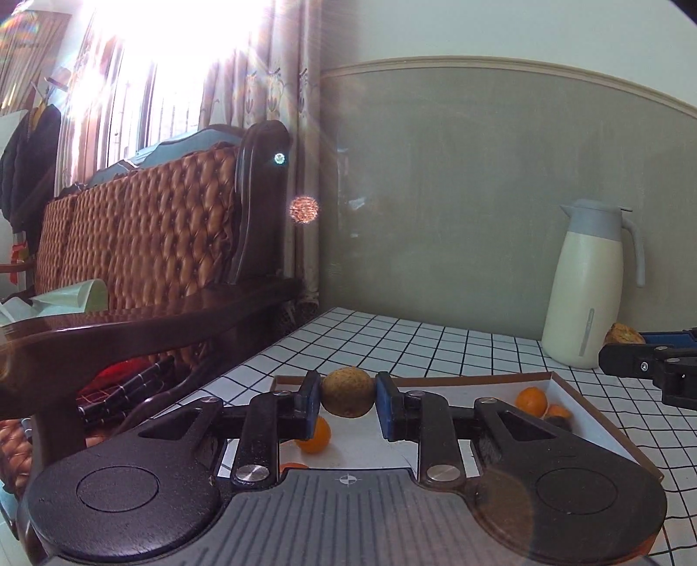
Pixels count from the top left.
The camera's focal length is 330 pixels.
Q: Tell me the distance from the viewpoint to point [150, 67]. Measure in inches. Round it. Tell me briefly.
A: Close to 39 inches.
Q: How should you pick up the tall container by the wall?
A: I should grip it firmly by its handle and keep it upright in case there is hot liquid inside.
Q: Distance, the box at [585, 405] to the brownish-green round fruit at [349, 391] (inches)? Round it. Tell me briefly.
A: About 12 inches.
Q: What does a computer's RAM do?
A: It temporarily holds the data and programs that the computer is using so they can be reached quickly.
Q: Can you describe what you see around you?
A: I'm holding a round brown object above a shallow white box with some orange round items in it, on a surface covered in a white grid pattern. A pale jug stands behind the box against a grey-green wall, and another gripper reaches in from the right. On the left there is a dark wooden seat with a tufted brown back, beneath a bright curtained window.
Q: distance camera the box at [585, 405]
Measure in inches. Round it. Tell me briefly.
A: 11 inches from the camera.
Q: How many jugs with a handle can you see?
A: I can see one.
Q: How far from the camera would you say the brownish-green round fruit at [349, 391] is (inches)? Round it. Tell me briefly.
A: Around 5 inches.
